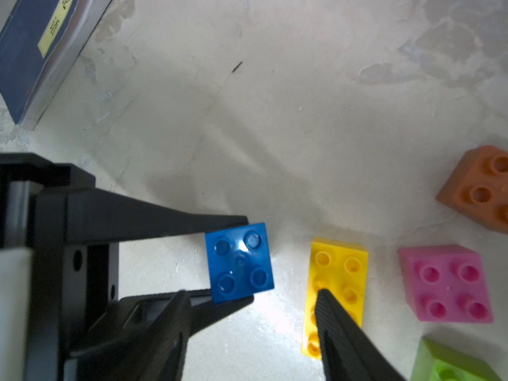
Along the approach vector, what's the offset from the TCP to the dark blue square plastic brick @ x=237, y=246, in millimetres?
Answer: approximately 28 mm
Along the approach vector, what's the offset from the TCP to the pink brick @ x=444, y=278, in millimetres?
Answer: approximately 22 mm
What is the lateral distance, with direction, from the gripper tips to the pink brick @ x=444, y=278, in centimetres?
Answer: right by 9.9 cm
